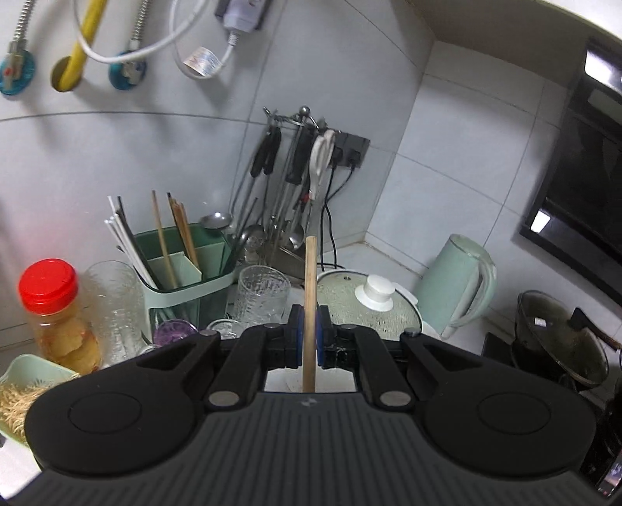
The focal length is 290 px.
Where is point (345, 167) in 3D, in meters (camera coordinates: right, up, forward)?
(0.091, 0.202, 0.740)

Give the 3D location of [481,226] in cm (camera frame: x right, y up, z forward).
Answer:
(53.6, 5.9, 80.3)

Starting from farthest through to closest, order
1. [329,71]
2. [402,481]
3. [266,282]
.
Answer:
[329,71], [266,282], [402,481]

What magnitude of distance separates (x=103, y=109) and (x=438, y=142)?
35.03 inches

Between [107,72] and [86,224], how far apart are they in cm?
20.9

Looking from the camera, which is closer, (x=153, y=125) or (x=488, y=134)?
(x=153, y=125)

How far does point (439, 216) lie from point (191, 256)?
2.547ft

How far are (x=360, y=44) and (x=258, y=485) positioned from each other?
71.4 centimetres

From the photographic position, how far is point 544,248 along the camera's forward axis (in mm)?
626

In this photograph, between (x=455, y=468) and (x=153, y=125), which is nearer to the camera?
(x=455, y=468)

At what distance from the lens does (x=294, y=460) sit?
0.138 feet

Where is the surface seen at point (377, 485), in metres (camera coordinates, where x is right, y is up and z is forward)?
(0.011, -0.040, 0.035)

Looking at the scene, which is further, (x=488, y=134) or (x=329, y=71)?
(x=488, y=134)

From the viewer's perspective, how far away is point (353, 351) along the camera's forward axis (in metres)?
0.099

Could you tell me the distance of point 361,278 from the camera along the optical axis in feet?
1.441

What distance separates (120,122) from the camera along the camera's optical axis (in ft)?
0.972

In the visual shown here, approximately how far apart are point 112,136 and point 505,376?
1.406ft

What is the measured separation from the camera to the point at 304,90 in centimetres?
50.5

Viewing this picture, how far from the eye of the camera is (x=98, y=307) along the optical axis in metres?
0.300

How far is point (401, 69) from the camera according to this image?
701 millimetres

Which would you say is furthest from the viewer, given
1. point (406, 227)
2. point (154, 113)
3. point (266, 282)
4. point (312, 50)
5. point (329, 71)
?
point (406, 227)

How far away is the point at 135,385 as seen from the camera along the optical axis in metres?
0.058

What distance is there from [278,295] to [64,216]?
32.8cm
